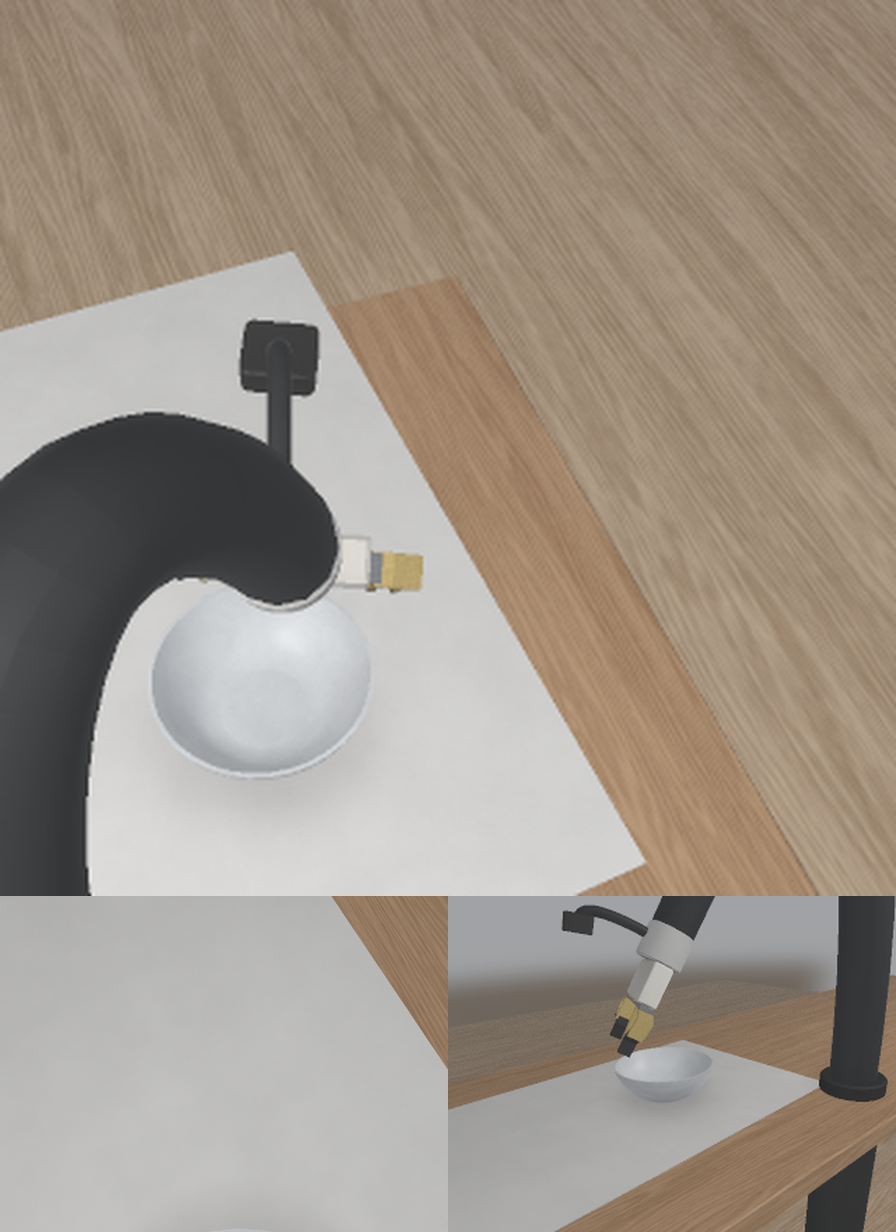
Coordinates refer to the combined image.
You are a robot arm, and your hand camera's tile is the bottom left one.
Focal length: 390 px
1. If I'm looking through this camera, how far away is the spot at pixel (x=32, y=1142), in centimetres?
Somewhere near 23.6 centimetres.
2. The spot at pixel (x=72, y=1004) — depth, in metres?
I'd estimate 0.257 metres.
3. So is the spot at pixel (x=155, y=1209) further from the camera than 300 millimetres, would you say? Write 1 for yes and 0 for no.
0
